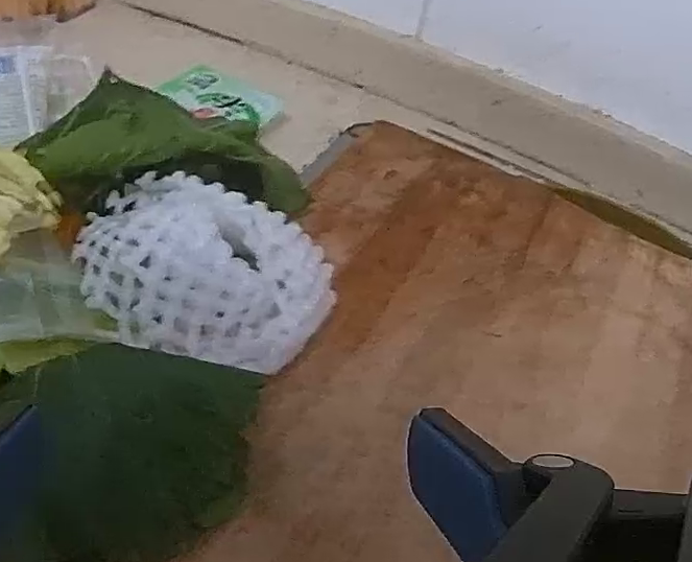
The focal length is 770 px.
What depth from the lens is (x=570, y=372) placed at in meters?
0.308

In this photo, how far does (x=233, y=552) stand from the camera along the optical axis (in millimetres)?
222

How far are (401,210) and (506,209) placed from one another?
0.057 metres

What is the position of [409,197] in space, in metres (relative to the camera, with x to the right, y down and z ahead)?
(0.031, -0.040, 0.375)

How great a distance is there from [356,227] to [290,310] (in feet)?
0.338

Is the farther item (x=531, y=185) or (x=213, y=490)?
(x=531, y=185)

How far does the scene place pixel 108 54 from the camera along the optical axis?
0.484 m

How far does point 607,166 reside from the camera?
455 millimetres

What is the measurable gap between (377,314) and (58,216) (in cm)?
13.0

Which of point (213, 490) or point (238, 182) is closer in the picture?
point (213, 490)

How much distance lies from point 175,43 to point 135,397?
35.8cm

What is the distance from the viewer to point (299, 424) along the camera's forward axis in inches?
10.41

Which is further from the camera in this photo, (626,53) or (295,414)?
(626,53)

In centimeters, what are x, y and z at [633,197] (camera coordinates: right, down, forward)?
(17.8, -4.9, 45.7)

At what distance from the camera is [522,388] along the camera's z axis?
297 mm

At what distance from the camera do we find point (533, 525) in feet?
0.268

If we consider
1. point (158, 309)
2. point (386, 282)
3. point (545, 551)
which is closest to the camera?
point (545, 551)

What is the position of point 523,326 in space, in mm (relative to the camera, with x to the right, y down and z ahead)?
(75, 19, 324)

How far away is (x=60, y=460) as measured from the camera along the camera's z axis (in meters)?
0.204

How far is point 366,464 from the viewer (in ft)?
0.844

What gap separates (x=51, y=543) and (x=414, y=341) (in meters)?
0.161

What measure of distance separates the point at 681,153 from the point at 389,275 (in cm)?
22.9

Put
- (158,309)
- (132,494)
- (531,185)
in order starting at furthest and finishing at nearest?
(531,185) > (158,309) > (132,494)
